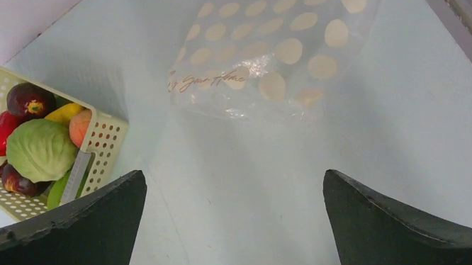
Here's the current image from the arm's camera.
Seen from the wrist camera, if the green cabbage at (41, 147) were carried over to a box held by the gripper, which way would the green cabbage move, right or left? right
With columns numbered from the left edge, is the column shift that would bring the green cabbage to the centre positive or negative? positive
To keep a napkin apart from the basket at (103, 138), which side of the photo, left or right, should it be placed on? right
